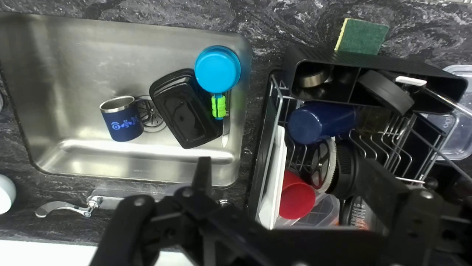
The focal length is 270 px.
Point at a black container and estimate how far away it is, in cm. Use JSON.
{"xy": [181, 99], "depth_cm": 69.2}
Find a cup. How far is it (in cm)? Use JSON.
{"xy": [118, 108], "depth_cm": 67.1}
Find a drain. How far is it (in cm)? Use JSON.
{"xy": [151, 117], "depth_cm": 75.7}
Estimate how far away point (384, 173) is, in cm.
13.6
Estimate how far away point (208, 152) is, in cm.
81.3
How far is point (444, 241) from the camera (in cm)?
11.5
